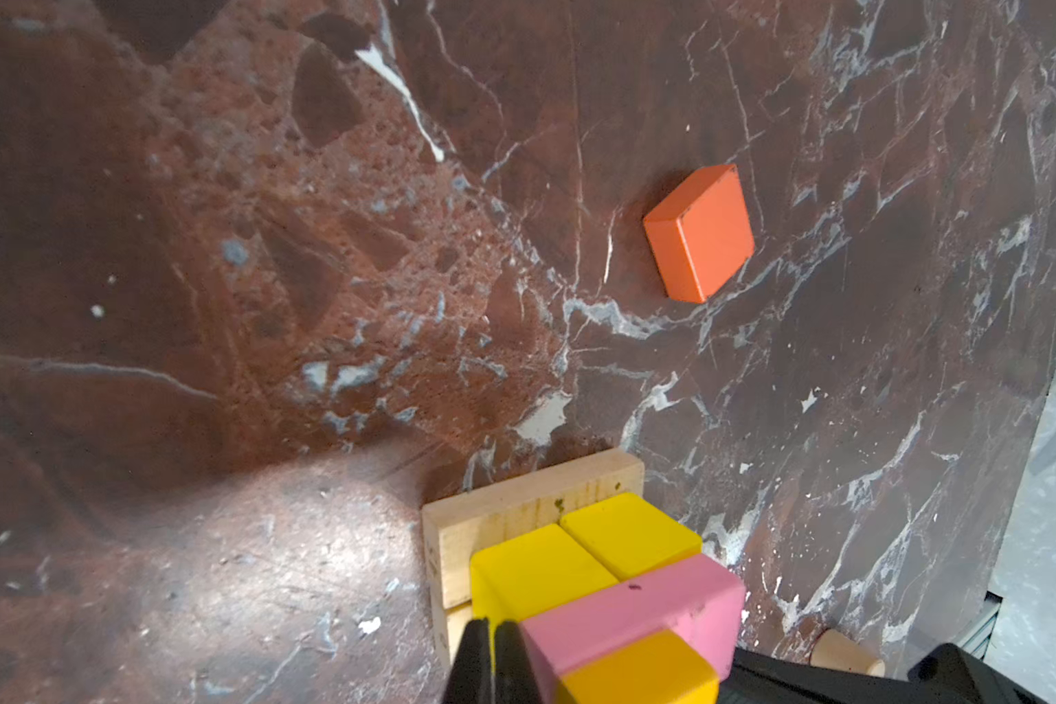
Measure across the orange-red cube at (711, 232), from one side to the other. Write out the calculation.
Actual size ≈ 3.4 cm
Opposite edges: (651, 247), (749, 224)
Apparent size = √((749 - 651)² + (247 - 224)²) = 101 px
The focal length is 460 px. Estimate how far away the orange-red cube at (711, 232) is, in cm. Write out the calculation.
Distance = focal length · actual size / apparent size = 460 · 3.4 / 101 = 15.5 cm
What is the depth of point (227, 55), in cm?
9.2
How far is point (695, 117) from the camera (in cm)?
15.3
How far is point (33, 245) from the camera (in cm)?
8.5
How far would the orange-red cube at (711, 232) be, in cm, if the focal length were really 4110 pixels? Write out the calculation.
Distance = focal length · actual size / apparent size = 4110 · 3.4 / 101 = 138.4 cm
